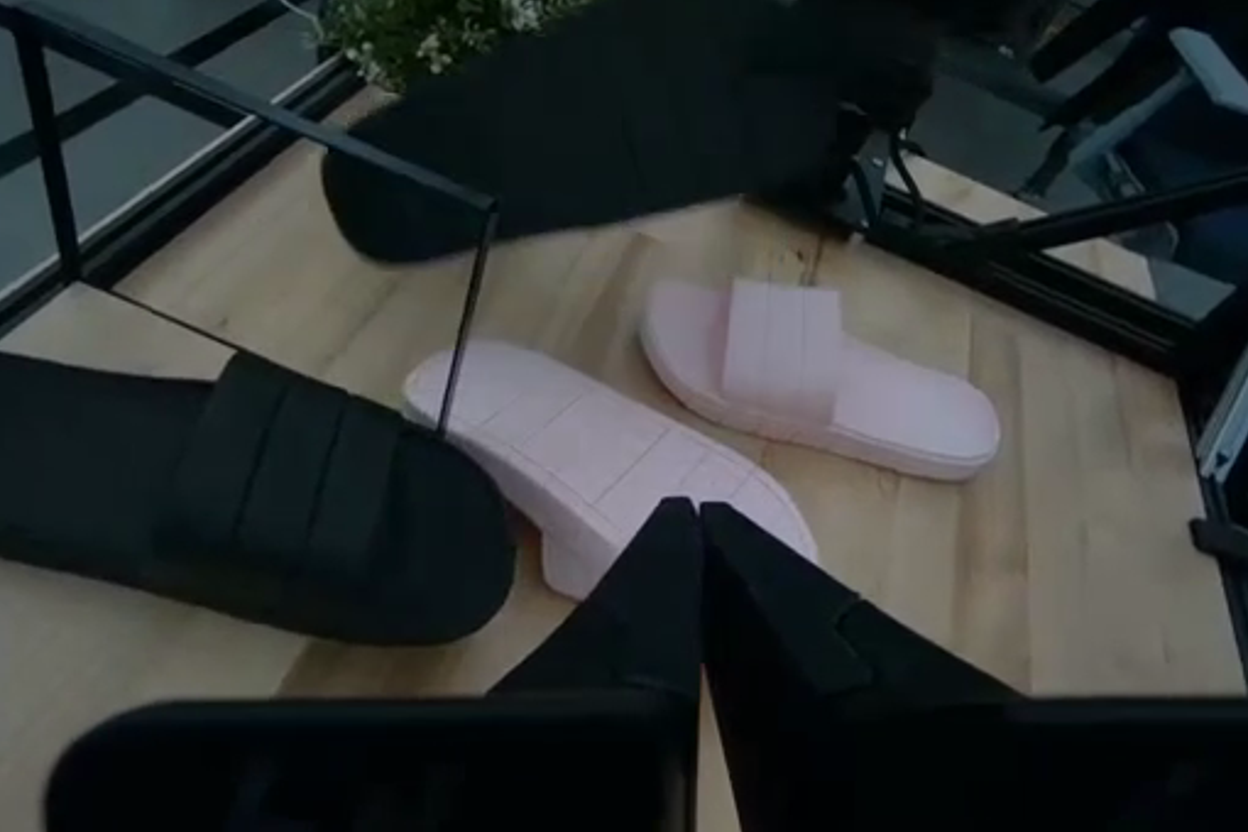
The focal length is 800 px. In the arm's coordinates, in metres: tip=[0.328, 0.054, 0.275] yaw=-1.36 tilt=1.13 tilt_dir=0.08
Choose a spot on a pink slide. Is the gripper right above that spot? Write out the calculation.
Pink slide: pixel (759, 363)
Going straight down, the gripper lands: below the picture
Gap right in the picture ≈ 0.134 m
Gap up in the picture ≈ 0.295 m
Picture right, in the arm's axes = (cos(yaw), sin(yaw)) = (cos(-1.36), sin(-1.36)) = (0.209, -0.978)
Picture up, in the arm's axes = (-sin(yaw), cos(yaw)) = (0.978, 0.209)
Move = gap right × picture right + gap up × picture up = 0.134 × (0.209, -0.978) + 0.295 × (0.978, 0.209) = (0.317, -0.069) m
Goal = tip + move = (0.328, 0.054) + (0.317, -0.069) = (0.645, -0.015) m
Distance to move = √(0.317² + (-0.069)²) = 0.324 m
Lined up (within 0.02 m)? 0.324 ≥ 0.02, so no
